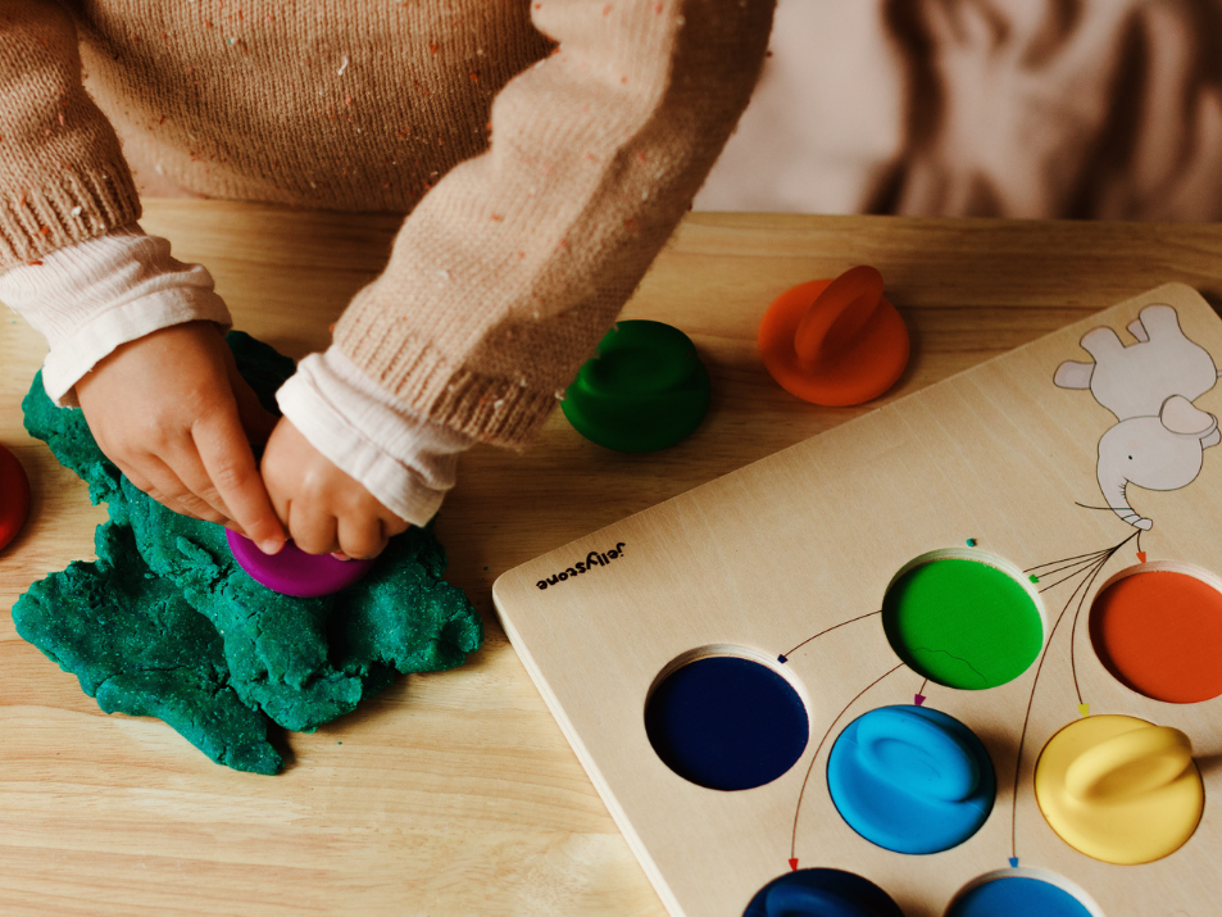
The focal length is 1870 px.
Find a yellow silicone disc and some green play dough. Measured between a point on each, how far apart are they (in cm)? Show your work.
Yellow silicone disc: at (1121, 788), depth ≈ 63.6 cm
Green play dough: at (221, 614), depth ≈ 69.6 cm
Offset in the image plane ≈ 32.2 cm
Depth offset = 69.6 - 63.6 = 6.0 cm
Total distance = √(offset in the image plane² + depth offset²) = √(32.2² + 6.0²) = 32.8 cm
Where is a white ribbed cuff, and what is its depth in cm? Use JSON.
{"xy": [107, 300], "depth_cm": 67.0}
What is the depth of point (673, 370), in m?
0.732
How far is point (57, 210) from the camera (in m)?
0.669
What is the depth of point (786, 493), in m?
0.708
